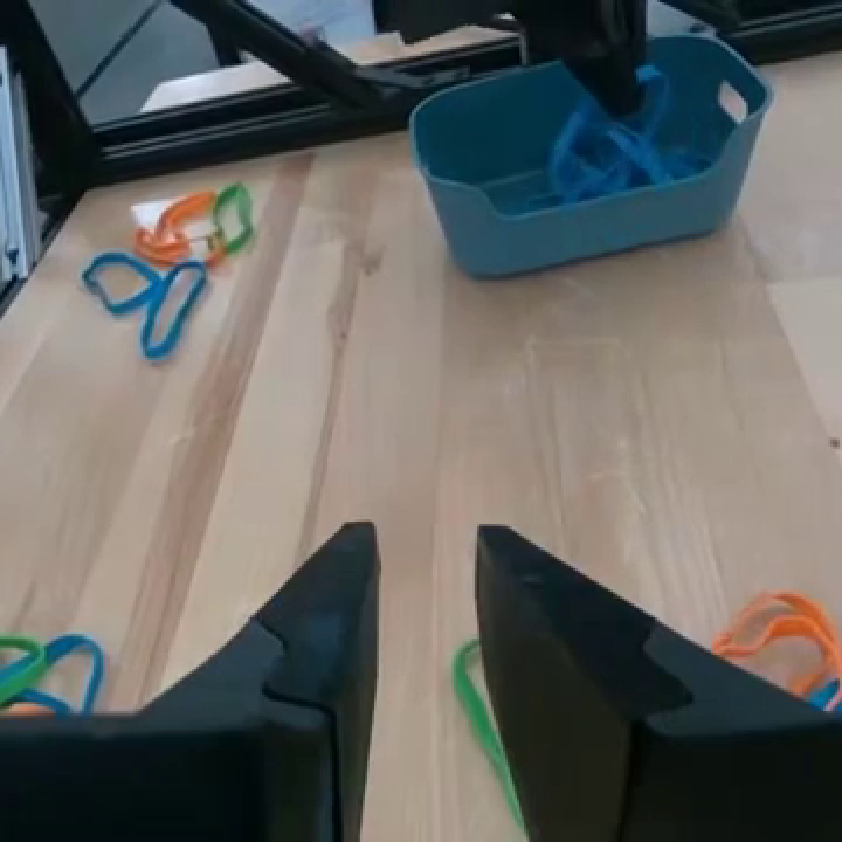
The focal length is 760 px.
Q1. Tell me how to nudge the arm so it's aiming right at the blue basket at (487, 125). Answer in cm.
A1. Right: 5.7 cm / up: 6.3 cm.

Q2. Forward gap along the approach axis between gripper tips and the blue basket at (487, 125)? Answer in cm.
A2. 33.6 cm.

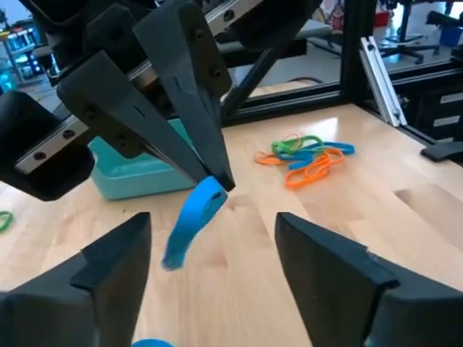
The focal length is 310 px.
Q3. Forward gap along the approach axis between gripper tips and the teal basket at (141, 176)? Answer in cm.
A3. 25.6 cm.

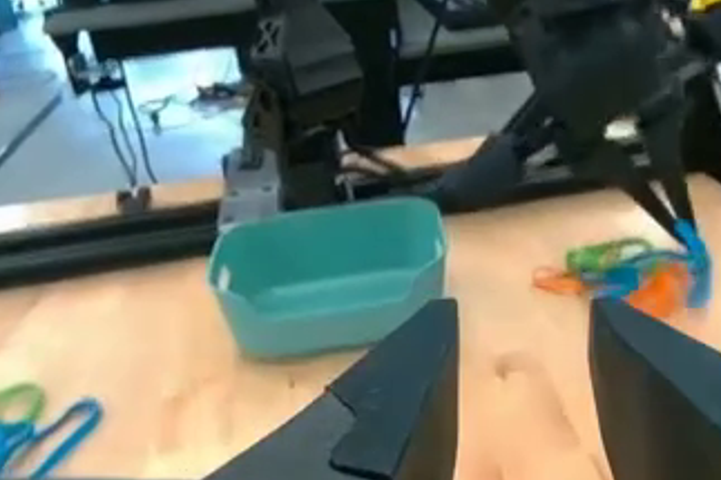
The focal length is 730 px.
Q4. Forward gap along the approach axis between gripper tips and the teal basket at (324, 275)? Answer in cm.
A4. 39.2 cm.

